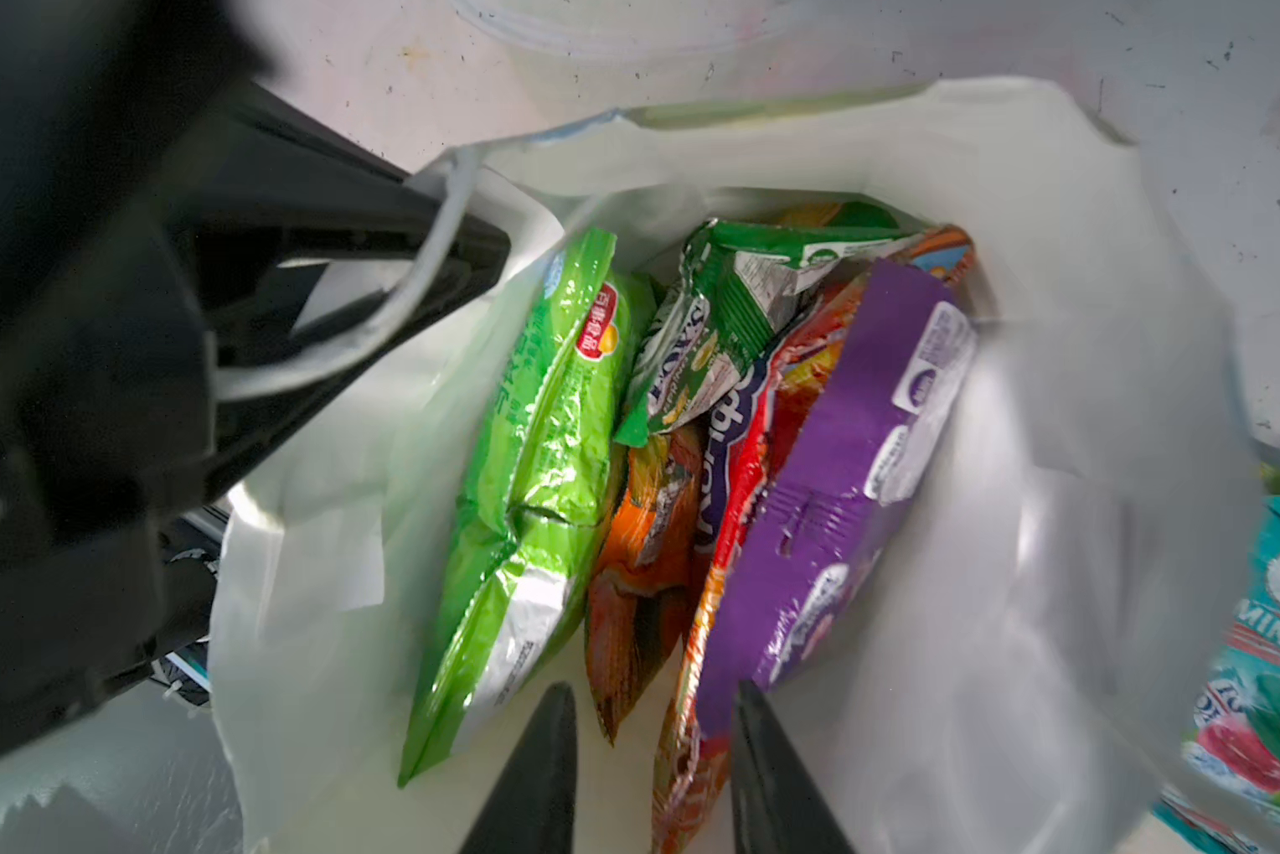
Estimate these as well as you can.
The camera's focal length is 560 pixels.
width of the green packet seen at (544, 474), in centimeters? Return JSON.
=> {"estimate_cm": 5.0}
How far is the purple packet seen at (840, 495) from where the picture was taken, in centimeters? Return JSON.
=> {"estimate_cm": 15.4}
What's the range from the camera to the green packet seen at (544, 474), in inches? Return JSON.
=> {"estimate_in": 7.0}
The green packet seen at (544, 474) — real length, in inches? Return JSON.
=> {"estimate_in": 6.3}
